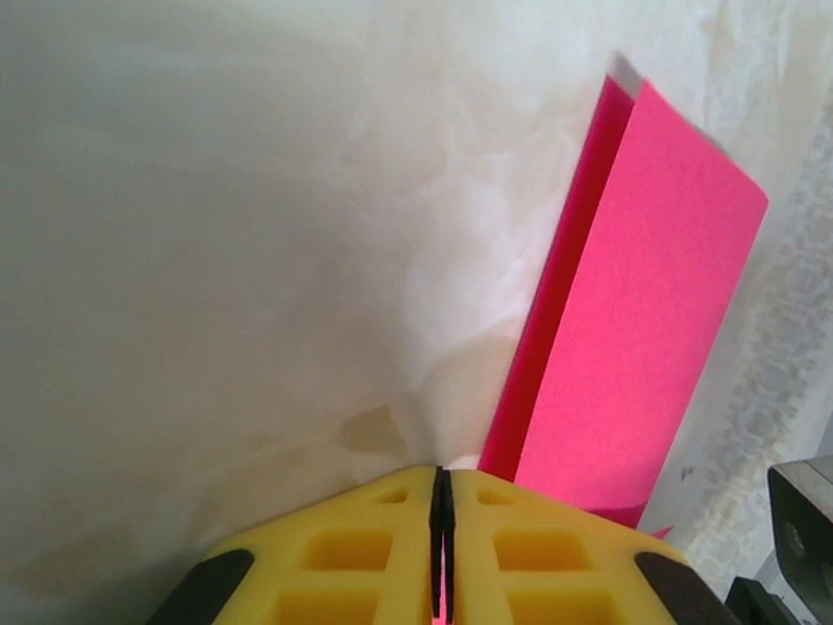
1. Shift needed to aim at the paper near (676, 222), excluding any forward motion?
Right by 5.6 cm; up by 2.9 cm
2. How much approach distance remains between the fingertips and the paper near (676, 222)?
5.7 cm
